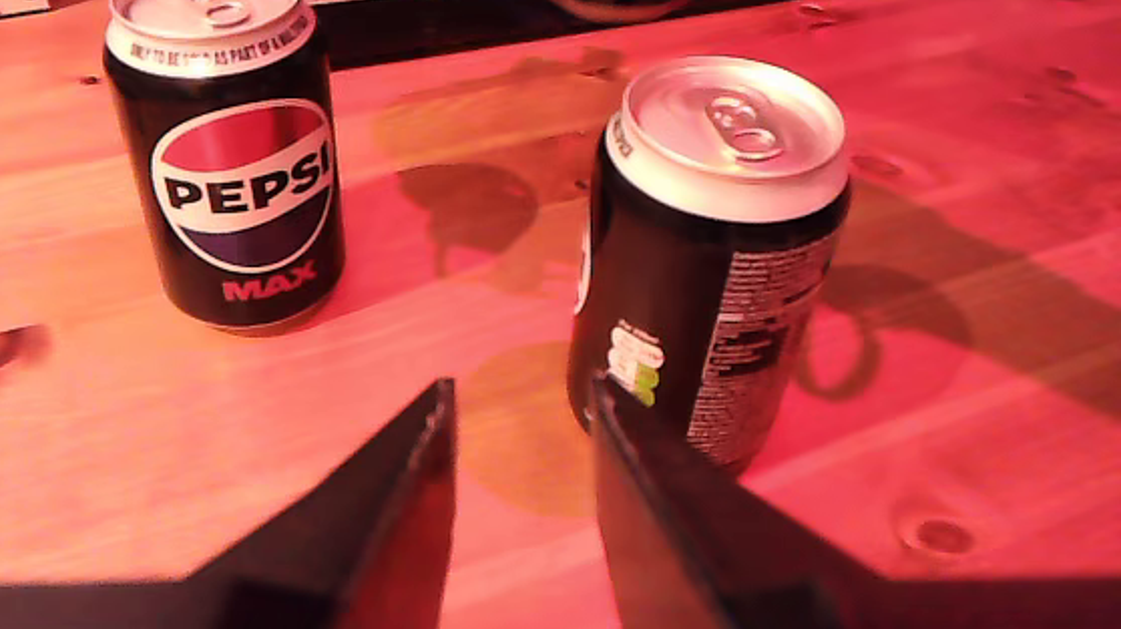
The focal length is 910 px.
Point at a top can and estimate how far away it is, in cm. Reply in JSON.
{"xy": [734, 139], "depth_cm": 21.9}
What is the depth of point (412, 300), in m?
0.33
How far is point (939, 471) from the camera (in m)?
0.28
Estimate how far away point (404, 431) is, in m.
0.11
